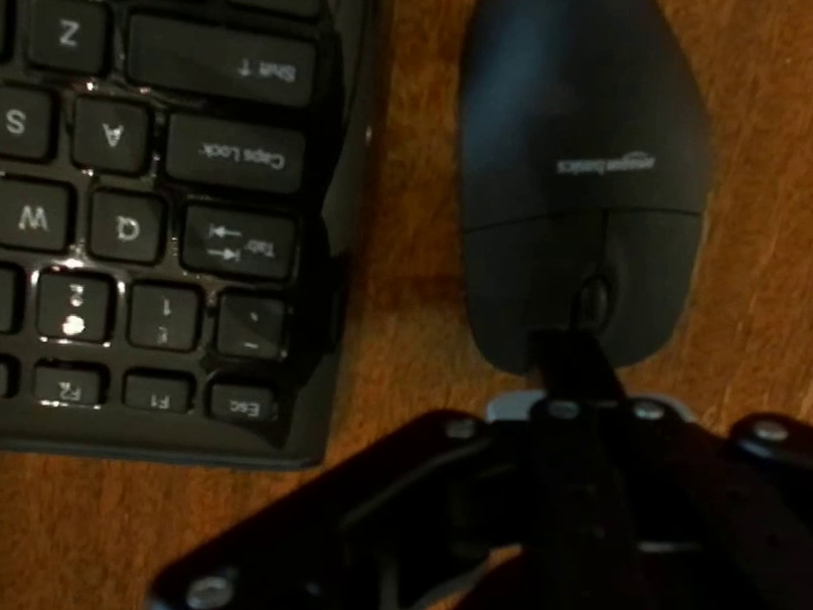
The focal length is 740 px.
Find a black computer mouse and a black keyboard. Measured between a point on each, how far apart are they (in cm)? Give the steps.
Black computer mouse: pixel (583, 106), depth: about 16.2 cm
Black keyboard: pixel (77, 104), depth: about 15.3 cm
Difference across the image: about 10.6 cm
Depth difference = 16.2 - 15.3 = 0.9 cm
Total distance = sqrt(difference across the image^2 + depth difference^2) = sqrt(10.6^2 + 0.9^2) = 10.6 cm
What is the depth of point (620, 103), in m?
0.162
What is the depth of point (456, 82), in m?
0.183
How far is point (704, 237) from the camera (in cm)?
20.3
